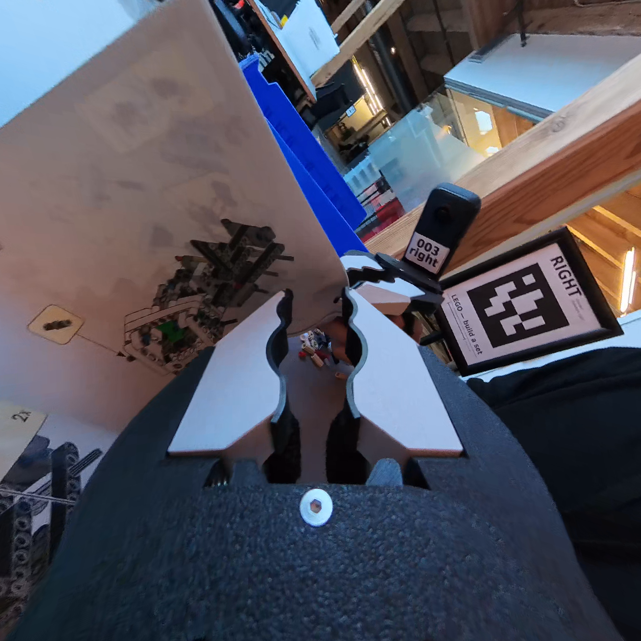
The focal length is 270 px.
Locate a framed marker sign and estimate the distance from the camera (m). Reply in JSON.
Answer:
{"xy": [520, 305], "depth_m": 0.617}

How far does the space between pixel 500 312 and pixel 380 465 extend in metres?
0.71

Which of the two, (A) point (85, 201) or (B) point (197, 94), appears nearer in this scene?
(B) point (197, 94)

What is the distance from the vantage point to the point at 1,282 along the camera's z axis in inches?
4.65

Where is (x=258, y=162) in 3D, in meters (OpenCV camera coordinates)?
(-0.025, -0.063, 0.108)

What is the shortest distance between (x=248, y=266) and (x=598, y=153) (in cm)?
90.6

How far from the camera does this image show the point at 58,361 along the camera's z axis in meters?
0.12

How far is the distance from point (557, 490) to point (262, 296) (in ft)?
1.27

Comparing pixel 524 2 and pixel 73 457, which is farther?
pixel 524 2

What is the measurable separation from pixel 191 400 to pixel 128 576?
3.8cm

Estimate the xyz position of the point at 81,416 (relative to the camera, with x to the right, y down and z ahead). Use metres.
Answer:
(-0.106, 0.042, 0.119)

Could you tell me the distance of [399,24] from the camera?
16.178 ft

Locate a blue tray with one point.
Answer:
[305,156]

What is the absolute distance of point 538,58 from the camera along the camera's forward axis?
9.954 feet

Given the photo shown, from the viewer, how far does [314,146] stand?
0.42m

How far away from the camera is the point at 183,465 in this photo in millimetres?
60

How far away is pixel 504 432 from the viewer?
67 millimetres

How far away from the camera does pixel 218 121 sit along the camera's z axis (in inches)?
3.82

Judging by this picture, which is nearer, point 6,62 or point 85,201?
point 85,201
